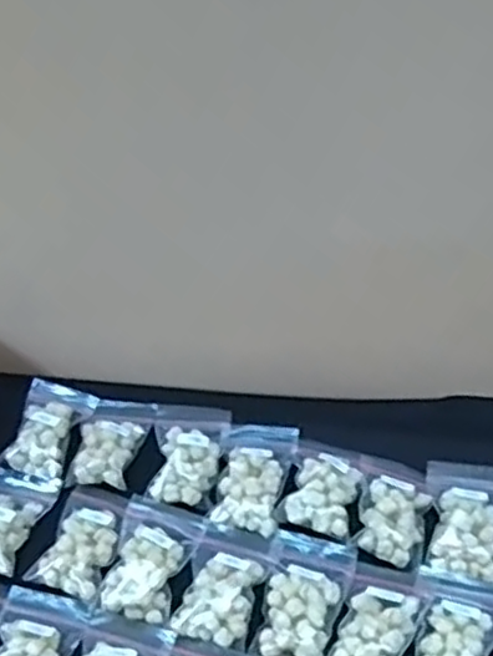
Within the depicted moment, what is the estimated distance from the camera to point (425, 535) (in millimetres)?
475

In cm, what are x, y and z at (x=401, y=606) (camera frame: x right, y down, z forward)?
(8.4, 15.2, 42.9)

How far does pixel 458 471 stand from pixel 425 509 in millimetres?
31

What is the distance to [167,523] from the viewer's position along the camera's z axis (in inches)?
18.39

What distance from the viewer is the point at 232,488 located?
1.580 ft

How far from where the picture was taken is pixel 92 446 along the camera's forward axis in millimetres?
497

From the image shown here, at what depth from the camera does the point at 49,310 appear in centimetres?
52.4

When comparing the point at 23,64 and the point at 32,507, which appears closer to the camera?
the point at 23,64

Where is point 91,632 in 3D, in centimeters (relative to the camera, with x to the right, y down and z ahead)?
(-8.6, 16.9, 42.4)

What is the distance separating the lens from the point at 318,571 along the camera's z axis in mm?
452

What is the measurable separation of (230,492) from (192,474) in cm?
2.7

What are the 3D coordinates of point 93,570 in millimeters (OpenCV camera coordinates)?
(-88, 141, 445)

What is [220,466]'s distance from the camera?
50.1 centimetres

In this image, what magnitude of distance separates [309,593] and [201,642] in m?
0.066

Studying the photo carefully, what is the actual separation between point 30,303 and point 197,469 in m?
0.154

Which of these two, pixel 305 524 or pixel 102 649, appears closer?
pixel 102 649

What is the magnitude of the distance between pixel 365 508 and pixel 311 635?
8.9 centimetres

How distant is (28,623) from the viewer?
1.386 feet

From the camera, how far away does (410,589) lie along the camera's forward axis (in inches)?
17.46

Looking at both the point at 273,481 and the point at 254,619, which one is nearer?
the point at 254,619

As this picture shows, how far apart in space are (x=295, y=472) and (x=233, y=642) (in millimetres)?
115
